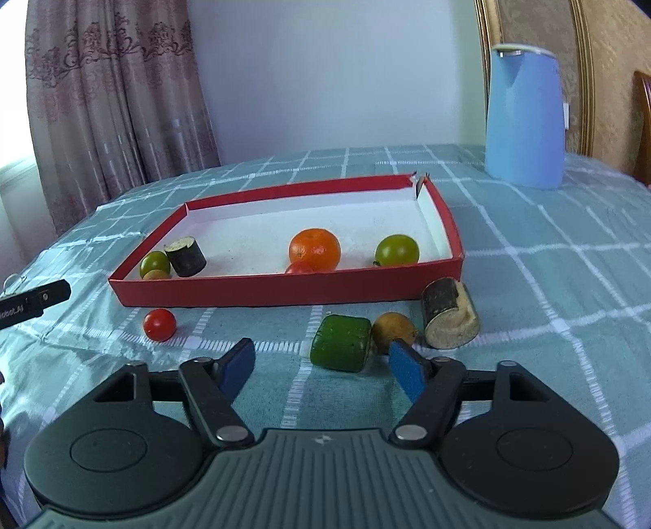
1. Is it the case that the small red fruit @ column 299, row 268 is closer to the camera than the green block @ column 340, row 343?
no
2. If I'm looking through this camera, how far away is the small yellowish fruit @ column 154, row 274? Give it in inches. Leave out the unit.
9.8
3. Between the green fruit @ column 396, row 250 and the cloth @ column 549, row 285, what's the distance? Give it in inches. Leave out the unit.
5.4
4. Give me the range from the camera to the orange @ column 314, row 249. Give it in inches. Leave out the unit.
9.6
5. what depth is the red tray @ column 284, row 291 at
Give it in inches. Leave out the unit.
8.7
